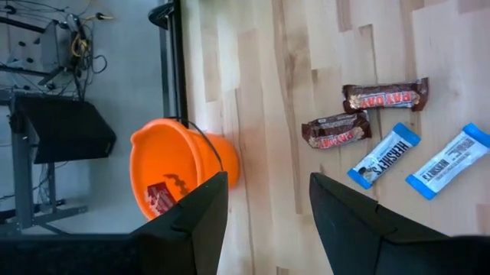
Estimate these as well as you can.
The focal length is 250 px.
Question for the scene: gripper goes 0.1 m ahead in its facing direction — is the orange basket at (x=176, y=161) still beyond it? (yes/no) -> yes
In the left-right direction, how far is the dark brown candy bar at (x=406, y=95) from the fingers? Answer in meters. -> right by 0.179 m
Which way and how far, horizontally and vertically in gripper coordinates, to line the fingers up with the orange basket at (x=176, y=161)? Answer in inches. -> left by 5.8 in, then down by 5.7 in
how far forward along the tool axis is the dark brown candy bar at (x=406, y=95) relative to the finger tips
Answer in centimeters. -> 19.9 cm
